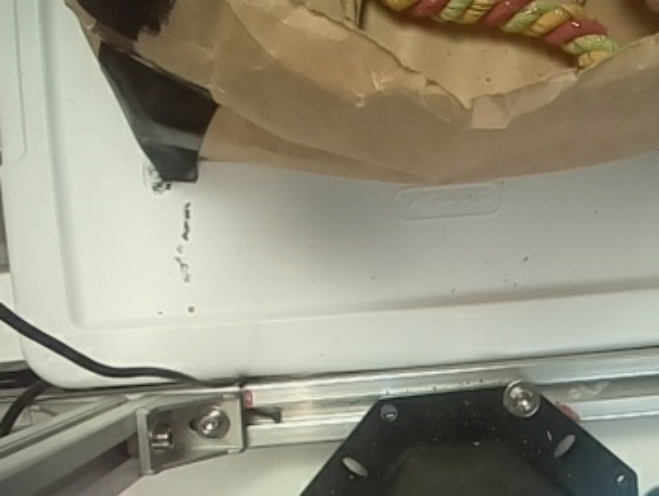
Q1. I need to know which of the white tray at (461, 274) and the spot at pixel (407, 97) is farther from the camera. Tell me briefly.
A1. The white tray at (461, 274), I'd say.

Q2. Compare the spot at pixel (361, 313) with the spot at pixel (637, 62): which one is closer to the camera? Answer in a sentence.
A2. The nearer one is the spot at pixel (637, 62).

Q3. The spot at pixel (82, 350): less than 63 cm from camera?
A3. yes

